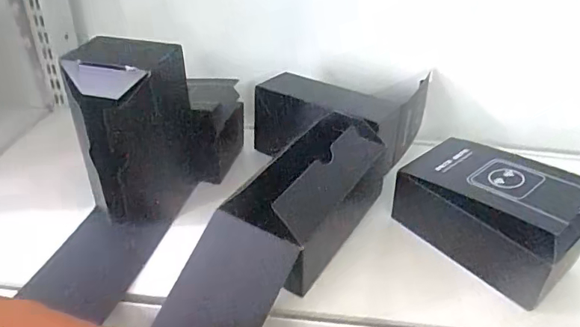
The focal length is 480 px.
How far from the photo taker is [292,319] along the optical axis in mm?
462

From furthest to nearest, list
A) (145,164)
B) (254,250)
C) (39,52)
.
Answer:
(39,52) > (145,164) > (254,250)

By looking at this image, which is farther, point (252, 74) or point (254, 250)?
point (252, 74)

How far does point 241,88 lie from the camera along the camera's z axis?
0.858 m

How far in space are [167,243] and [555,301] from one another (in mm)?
423

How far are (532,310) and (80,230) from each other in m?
0.495

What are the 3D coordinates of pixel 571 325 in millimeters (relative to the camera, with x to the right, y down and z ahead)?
(276, 159, 457)

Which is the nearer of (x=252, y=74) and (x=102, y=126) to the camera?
(x=102, y=126)

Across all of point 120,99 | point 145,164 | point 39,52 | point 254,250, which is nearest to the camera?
point 254,250

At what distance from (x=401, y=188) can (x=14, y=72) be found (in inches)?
24.86

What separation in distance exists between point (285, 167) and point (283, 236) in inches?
2.77

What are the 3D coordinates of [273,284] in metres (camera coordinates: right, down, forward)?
(-0.015, 0.109, 0.439)

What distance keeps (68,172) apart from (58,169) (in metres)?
0.014

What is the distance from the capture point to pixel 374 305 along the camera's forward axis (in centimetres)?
47.0

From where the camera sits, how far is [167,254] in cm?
56.9

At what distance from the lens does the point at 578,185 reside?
17.79 inches

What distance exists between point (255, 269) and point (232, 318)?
0.049 meters

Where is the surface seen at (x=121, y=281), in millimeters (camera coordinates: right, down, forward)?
(-187, 132, 554)

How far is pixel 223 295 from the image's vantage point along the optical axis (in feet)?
1.501

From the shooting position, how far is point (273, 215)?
0.445 m

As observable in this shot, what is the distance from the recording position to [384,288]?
48.4 cm

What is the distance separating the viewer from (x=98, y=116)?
50.7 centimetres

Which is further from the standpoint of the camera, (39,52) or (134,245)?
(39,52)
